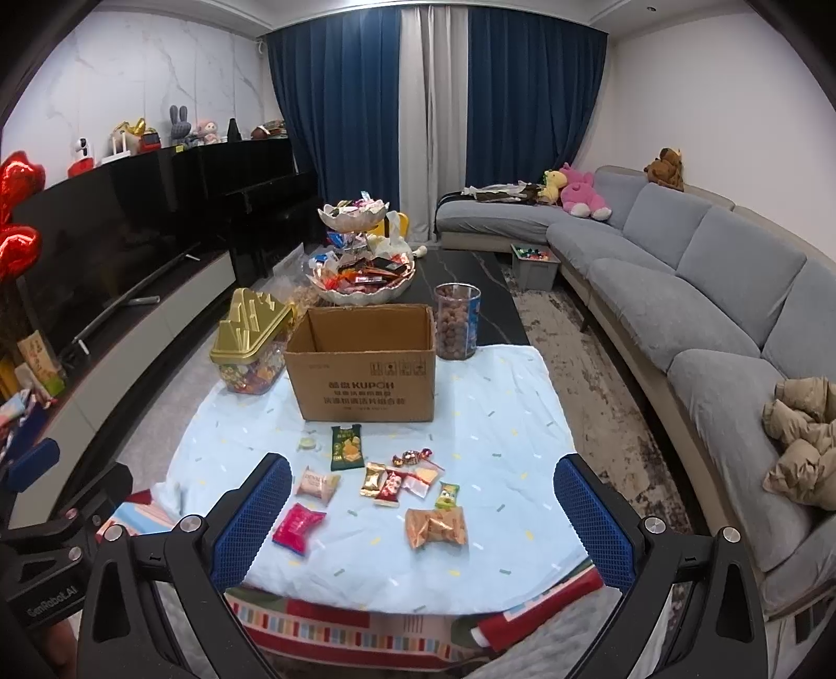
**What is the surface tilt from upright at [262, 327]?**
About 36 degrees

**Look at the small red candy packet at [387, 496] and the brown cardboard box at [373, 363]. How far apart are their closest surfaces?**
About 0.101 metres

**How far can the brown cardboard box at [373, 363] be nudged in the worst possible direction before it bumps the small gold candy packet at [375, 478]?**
About 0.085 metres

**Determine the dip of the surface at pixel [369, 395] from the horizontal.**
About 88 degrees

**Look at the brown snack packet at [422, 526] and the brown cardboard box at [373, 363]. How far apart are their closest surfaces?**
About 0.169 metres

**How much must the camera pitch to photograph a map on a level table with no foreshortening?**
About 57 degrees

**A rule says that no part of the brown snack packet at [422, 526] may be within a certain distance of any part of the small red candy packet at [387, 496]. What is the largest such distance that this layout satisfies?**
About 0.026 metres

